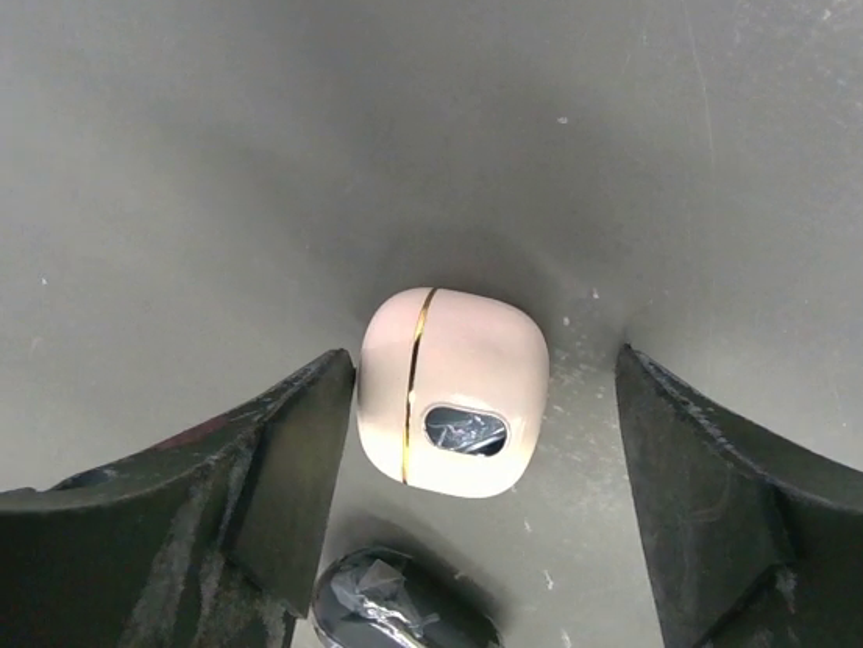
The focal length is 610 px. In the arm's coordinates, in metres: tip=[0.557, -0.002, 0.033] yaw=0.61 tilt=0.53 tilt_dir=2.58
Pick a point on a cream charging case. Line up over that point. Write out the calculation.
Cream charging case: pixel (453, 378)
Spot straight below the gripper: (483, 361)
Gap right in the image ≈ -0.004 m
Gap up in the image ≈ 0.004 m
Image right, in the arm's axes = (cos(yaw), sin(yaw)) = (cos(0.61), sin(0.61)) = (0.820, 0.573)
Image up, in the arm's axes = (-sin(yaw), cos(yaw)) = (-0.573, 0.820)
Move = gap right · image right + gap up · image up = -0.004 · (0.820, 0.573) + 0.004 · (-0.573, 0.820) = (-0.006, 0.001) m
Target = tip + move = (0.557, -0.002) + (-0.006, 0.001) = (0.551, -0.001) m
Length of the move = √((-0.006)² + 0.001²) = 0.006 m
Already lined up (within 0.02 m)? 0.006 < 0.02, so yes
